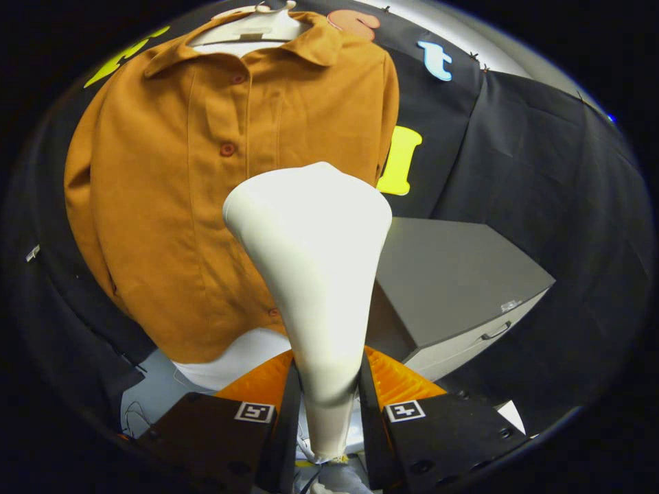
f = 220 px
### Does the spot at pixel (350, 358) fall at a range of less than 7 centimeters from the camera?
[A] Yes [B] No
B

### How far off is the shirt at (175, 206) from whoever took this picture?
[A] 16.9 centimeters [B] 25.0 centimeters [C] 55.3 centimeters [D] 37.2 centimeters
A

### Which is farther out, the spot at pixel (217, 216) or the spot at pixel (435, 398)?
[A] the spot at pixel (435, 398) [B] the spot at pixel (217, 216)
B

